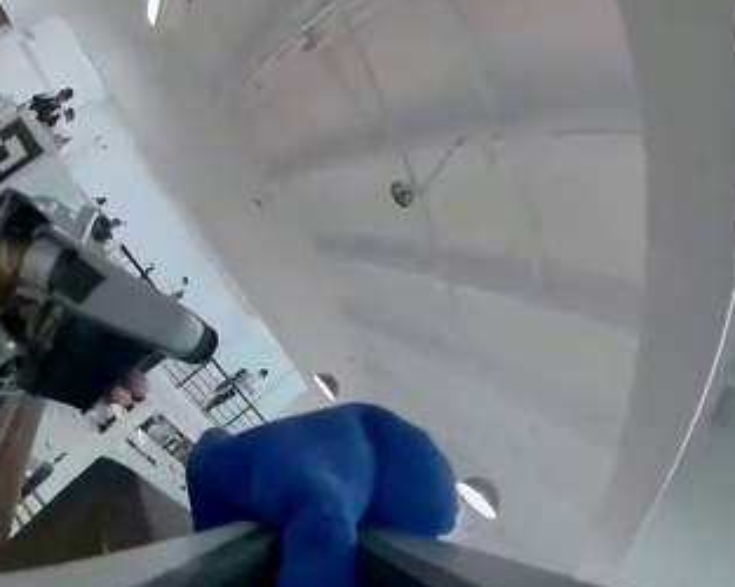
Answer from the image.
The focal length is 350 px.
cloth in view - yep
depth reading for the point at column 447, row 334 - 3.55 metres
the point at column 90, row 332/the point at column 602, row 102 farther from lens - the point at column 602, row 102
